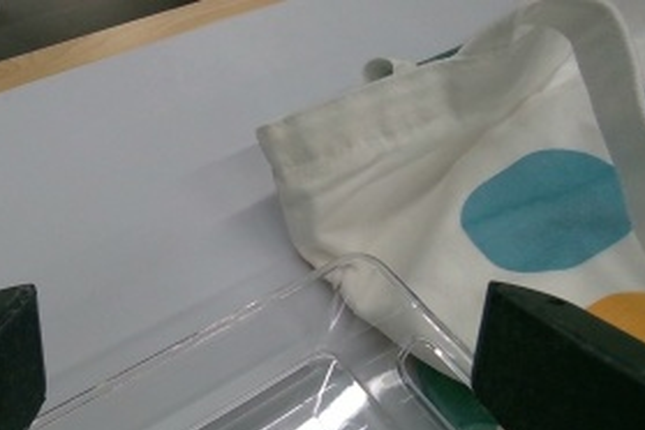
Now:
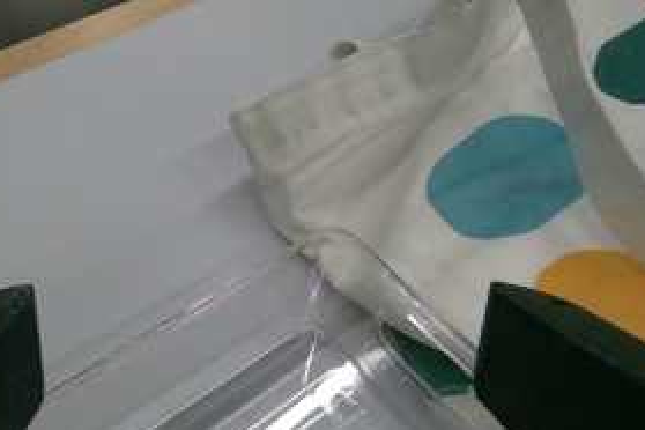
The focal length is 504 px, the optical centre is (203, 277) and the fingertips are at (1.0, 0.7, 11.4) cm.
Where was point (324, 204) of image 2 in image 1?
[350, 226]
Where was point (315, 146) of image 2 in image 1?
[347, 165]
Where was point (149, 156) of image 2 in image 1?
[169, 167]
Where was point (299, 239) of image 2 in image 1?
[323, 264]
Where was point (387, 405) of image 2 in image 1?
out of view
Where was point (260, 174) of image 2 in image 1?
[285, 191]
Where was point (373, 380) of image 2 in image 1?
[390, 414]
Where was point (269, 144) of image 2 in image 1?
[298, 160]
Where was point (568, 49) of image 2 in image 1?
[623, 85]
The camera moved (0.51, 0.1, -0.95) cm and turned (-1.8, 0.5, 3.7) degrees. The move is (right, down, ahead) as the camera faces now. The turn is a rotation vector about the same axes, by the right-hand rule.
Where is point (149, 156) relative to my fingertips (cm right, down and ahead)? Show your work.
In image 1: (169, 167)
Lens distortion: small
Corrected for the turn = (169, 167) rotated by (1.8, -0.5, -3.7) degrees = (157, 153)
Parallax in x = 157 − 149 = 8 px, too small to triangulate
Estimated depth ≈ 33.7 cm
Right of the camera = (x − centre x) × depth ÷ focal length = (149 − 203) × 33.7 ÷ 504 = -3.6 cm
Down from the camera = (y − centre y) × depth ÷ focal length = (156 − 277) × 33.7 ÷ 504 = -8.1 cm
Offset = (right, down, depth) − fingertips = (-3.6, -8.1, 33.7) − (1.0, 0.7, 11.4) = (-4.6, -8.8, 22.3) cm
Between the fingers? no
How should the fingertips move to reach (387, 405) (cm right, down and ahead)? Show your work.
In image 1: out of view, so can't triangulate
Estimated depth ≈ 23.2 cm
Right of the camera = (x − centre x) × depth ÷ focal length = (387 − 203) × 23.2 ÷ 504 = 8.5 cm
Down from the camera = (y − centre y) × depth ÷ focal length = (405 − 277) × 23.2 ÷ 504 = 5.9 cm
Offset = (right, down, depth) − fingertips = (8.5, 5.9, 23.2) − (1.0, 0.7, 11.4) = (7.5, 5.2, 11.8) cm
Between the fingers? no
